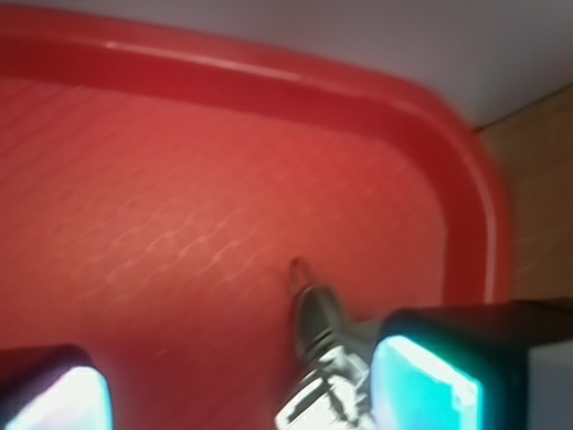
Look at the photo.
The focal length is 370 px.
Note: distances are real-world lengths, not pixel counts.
Euclidean distance the spot at pixel <157, 398> to the spot at pixel <210, 412> - 1.8 cm
the spot at pixel <534, 16> depth from viewpoint - 10.3 cm
direct distance the spot at pixel <321, 428>–the spot at pixel <534, 16> - 13.9 cm
depth at the spot at pixel <210, 412> - 11.4 cm
the spot at pixel <157, 398> range from camera - 11.1 cm
sensor-to-spot at pixel <4, 312> distance - 10.4 cm
